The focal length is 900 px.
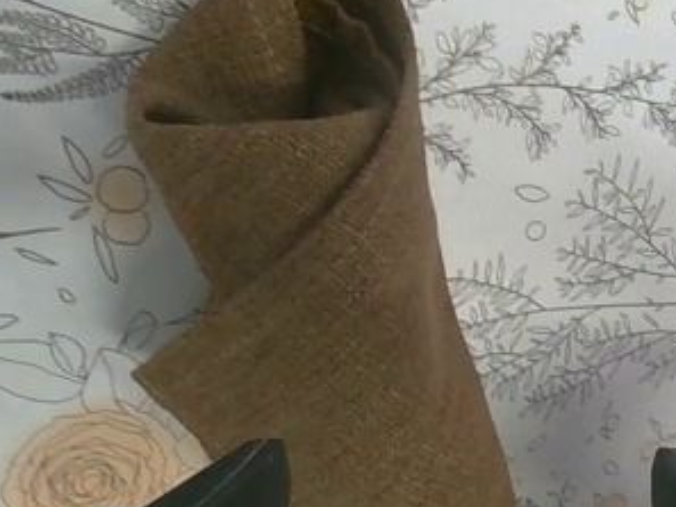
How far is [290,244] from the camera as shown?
168 mm

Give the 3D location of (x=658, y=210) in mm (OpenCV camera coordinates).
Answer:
(97, -13, 262)

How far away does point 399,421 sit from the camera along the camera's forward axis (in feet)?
0.62

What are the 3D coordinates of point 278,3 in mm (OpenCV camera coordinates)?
(-11, -47, 181)

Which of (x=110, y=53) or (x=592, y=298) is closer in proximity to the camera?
(x=110, y=53)

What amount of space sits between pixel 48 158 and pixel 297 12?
0.189 feet

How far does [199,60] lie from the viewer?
0.591ft

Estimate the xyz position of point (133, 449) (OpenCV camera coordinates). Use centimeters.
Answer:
(-4.9, 4.8, 22.1)

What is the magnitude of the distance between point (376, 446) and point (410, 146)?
0.211 ft

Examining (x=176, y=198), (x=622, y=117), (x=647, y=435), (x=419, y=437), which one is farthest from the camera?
(x=647, y=435)

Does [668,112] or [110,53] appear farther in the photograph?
[668,112]

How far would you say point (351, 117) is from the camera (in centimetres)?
16.4

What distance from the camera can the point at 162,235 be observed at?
8.13 inches

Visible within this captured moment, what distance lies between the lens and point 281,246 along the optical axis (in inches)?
6.64

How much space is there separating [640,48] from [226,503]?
17.9 centimetres

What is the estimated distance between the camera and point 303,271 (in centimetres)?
16.8

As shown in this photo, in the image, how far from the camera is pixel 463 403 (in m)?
0.21

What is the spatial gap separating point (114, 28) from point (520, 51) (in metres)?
0.10

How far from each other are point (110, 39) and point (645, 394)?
0.20 meters

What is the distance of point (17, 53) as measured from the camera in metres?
0.18

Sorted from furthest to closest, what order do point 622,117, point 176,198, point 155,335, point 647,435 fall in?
point 647,435, point 622,117, point 155,335, point 176,198

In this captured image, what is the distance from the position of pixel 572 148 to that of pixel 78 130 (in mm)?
125
